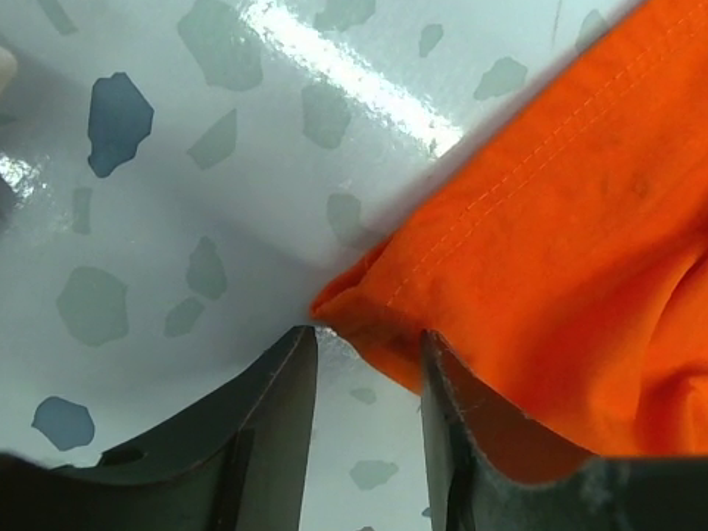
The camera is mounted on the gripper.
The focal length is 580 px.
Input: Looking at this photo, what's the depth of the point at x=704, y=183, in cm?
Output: 16.5
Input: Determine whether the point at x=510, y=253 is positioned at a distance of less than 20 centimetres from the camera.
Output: Yep.
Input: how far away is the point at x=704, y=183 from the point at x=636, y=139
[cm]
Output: 3.1
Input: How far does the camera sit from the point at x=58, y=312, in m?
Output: 0.133
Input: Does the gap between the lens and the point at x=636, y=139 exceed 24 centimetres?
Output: Nope.
